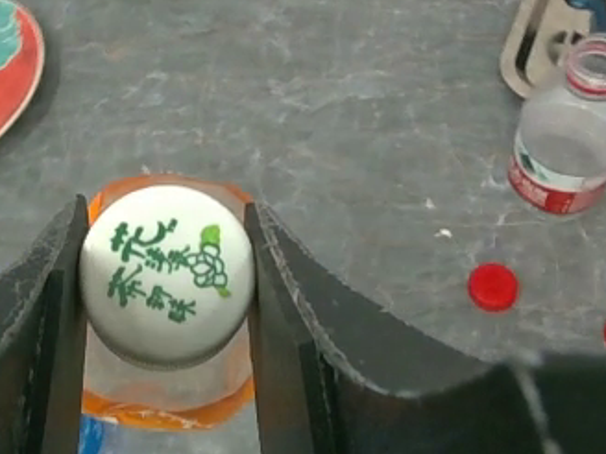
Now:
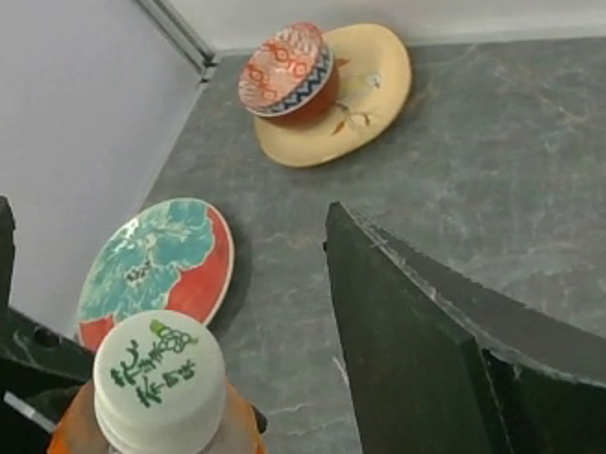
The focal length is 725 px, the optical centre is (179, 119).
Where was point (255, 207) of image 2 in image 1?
[68, 15]
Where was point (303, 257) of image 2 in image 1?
[119, 68]
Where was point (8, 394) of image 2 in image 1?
moved
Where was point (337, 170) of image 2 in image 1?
out of view
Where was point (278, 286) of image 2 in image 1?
[88, 96]
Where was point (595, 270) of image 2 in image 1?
[405, 97]
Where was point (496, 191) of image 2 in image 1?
[321, 19]
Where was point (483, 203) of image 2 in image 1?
[307, 30]
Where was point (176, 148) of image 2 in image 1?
out of view
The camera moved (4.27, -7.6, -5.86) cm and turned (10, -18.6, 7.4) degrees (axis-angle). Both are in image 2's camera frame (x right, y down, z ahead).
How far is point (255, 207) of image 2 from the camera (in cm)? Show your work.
Match in image 1: (68, 15)
Lens distortion: small
Without the rotation = (68, 15) rotated by (-10, 18.6, -7.4) degrees = (301, 143)
Parallax in y = 143 − 207 = -64 px
Pixels from centre = 143 − 119 = 24 px
Depth = (focal length × move down − pixels from centre × move ahead) / parallax = (725 × (-7.6) − 24 × (-5.86)) / (-64) = (-5510 − (-140.64)) / (-64) = -5369.36 / (-64) = 83.9 cm
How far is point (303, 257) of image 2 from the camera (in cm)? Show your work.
Match in image 1: (119, 68)
Lens distortion: small
Without the rotation = (119, 68) rotated by (-10, 18.6, -7.4) degrees = (360, 189)
Parallax in y = 189 − 257 = -68 px
Pixels from centre = 189 − 119 = 70 px
Depth = (focal length × move down − pixels from centre × move ahead) / parallax = (725 × (-7.6) − 70 × (-5.86)) / (-68) = (-5510 − (-410.2)) / (-68) = -5099.8 / (-68) = 75.0 cm
